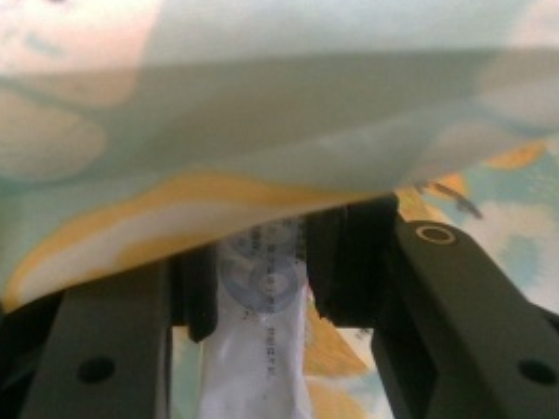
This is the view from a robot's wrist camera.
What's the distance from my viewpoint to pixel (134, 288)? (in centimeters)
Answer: approx. 6.5 cm
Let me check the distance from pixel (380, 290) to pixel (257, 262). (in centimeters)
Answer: approx. 2.5 cm
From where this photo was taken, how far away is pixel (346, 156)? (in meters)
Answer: approx. 0.065 m
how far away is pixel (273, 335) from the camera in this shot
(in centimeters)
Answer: approx. 9.4 cm
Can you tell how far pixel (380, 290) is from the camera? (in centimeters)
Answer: approx. 8.6 cm
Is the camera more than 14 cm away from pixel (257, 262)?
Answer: no
